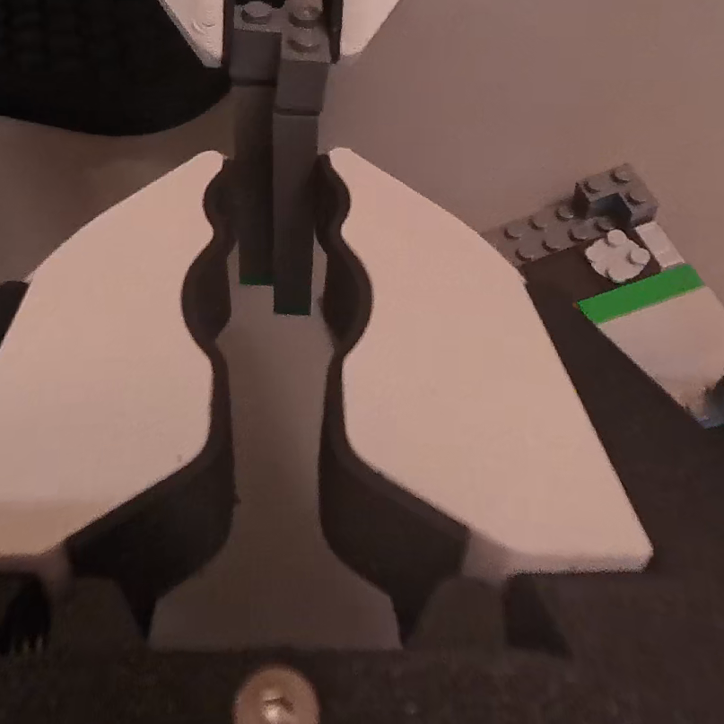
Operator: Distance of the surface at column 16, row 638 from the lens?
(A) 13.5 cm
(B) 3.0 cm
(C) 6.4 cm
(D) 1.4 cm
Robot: (C) 6.4 cm
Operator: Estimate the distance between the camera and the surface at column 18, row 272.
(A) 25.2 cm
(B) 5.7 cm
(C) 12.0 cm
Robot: (A) 25.2 cm
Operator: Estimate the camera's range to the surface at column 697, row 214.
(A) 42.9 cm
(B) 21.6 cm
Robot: (B) 21.6 cm
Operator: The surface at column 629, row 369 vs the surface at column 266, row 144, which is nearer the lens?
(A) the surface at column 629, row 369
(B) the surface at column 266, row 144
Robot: (A) the surface at column 629, row 369
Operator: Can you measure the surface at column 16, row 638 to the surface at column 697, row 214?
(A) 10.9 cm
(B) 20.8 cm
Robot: (B) 20.8 cm
